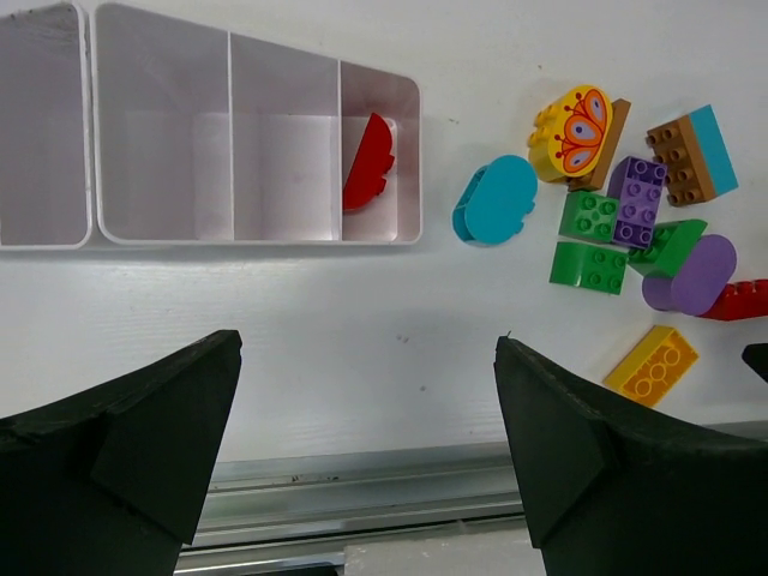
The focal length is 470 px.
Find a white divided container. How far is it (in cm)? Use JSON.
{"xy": [43, 39], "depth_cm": 20.4}
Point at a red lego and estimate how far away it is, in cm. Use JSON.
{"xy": [366, 183], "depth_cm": 29.8}
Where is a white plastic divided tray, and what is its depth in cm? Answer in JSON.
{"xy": [265, 177], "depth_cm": 31.9}
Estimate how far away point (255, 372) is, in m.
0.330
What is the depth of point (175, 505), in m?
0.106
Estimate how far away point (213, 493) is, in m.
0.335
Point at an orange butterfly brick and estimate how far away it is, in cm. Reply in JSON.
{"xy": [567, 143], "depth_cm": 31.7}
